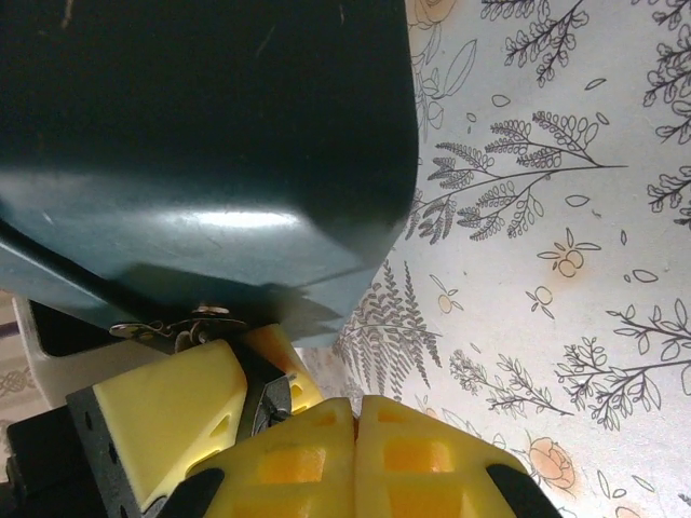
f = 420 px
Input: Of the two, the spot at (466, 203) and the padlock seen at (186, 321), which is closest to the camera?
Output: I'd say the padlock seen at (186, 321).
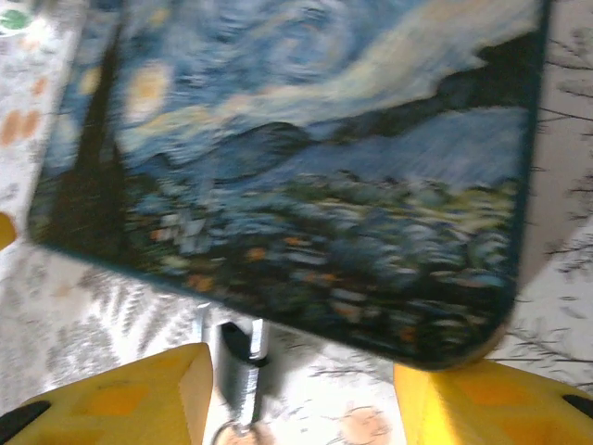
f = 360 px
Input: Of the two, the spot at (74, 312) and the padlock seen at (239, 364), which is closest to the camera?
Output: I'd say the padlock seen at (239, 364).
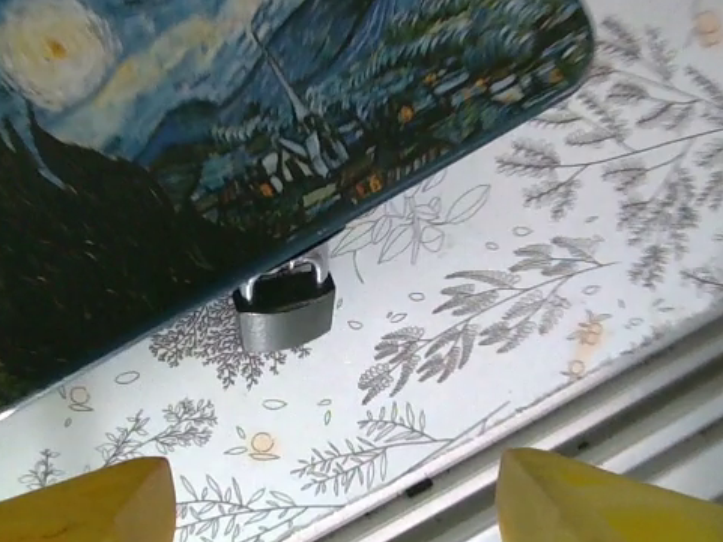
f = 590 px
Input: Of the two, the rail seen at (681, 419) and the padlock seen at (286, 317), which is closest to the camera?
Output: I'd say the padlock.
